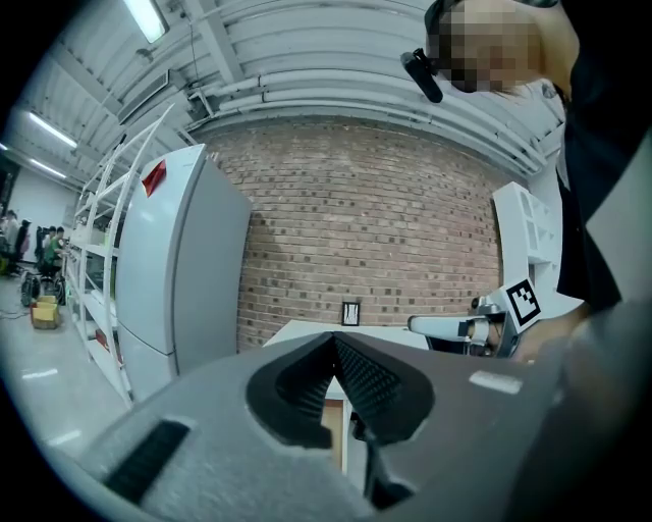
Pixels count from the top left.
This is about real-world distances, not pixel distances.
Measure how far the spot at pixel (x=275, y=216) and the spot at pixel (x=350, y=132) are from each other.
1002 millimetres
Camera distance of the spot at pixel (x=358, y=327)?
904 millimetres
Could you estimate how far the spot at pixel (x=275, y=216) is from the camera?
1033 millimetres
